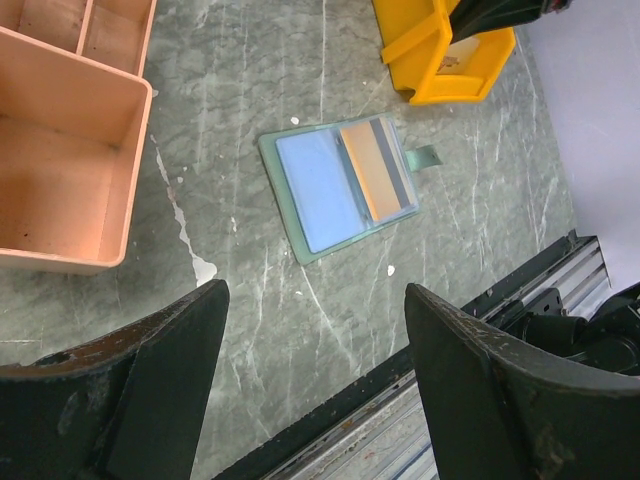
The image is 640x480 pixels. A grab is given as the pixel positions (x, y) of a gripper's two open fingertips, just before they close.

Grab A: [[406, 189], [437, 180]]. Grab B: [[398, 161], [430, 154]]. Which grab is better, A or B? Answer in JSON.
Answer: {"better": "B", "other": "slips"}

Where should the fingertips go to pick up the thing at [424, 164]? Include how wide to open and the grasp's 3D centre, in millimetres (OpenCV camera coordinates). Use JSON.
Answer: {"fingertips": [[403, 143], [430, 178]], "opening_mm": 48, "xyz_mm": [98, -81, 392]}

